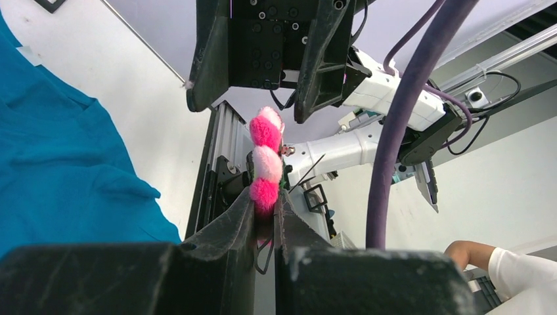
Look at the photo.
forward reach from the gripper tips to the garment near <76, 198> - 8.0 cm
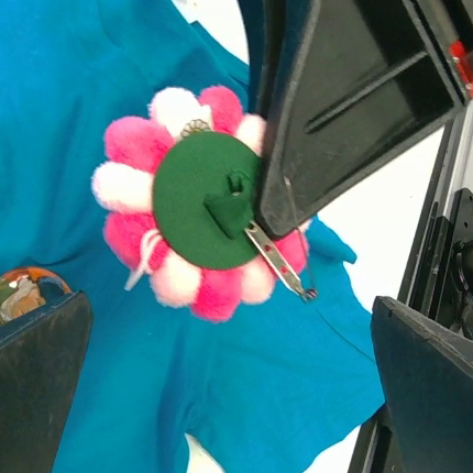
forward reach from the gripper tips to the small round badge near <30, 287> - 5.5 cm
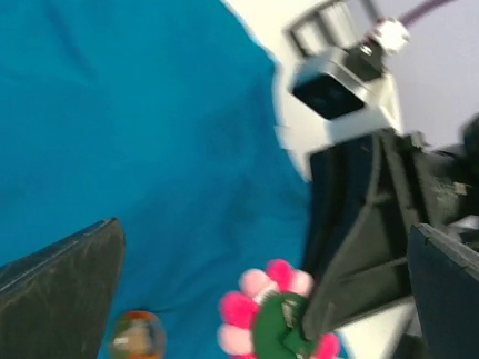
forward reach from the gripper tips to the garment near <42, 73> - 16.4 cm
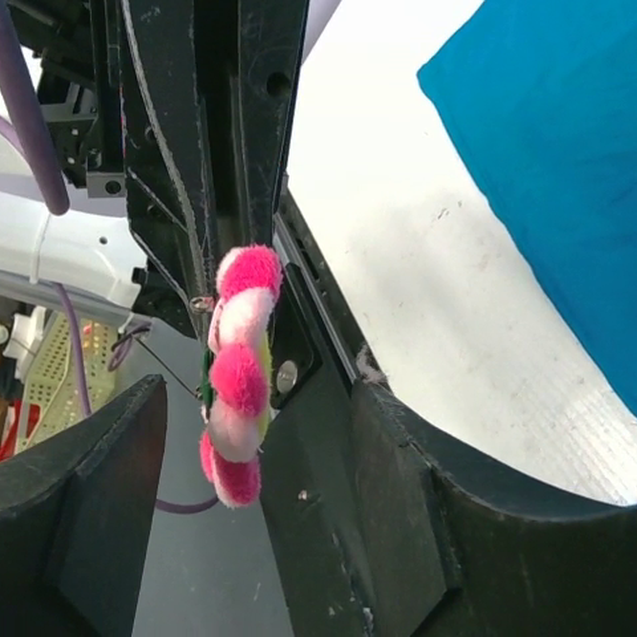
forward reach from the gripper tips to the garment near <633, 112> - 20.6 cm
